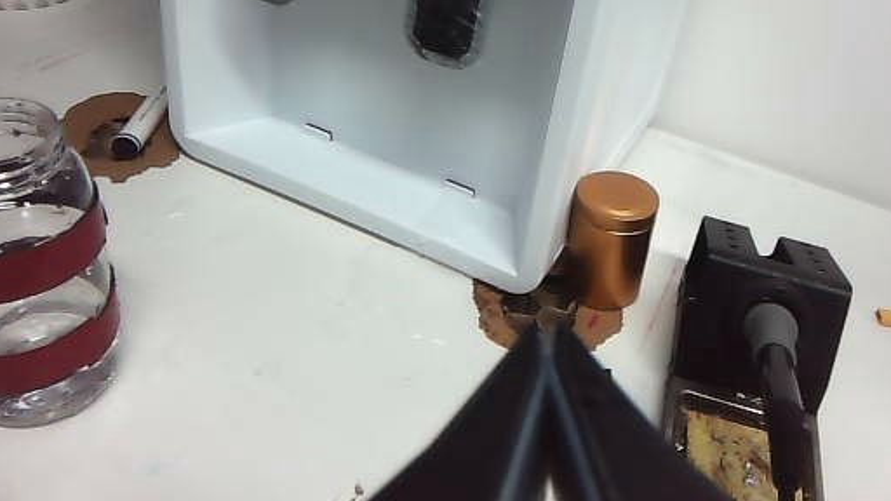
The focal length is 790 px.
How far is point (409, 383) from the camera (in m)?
0.38
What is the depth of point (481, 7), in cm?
37.1
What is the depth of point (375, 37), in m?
0.45
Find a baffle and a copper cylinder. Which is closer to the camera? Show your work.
Baffle: at (451, 0), depth ≈ 37.0 cm
Copper cylinder: at (609, 239), depth ≈ 41.8 cm
Comparison: 37.0 < 41.8
Closer to the camera: baffle
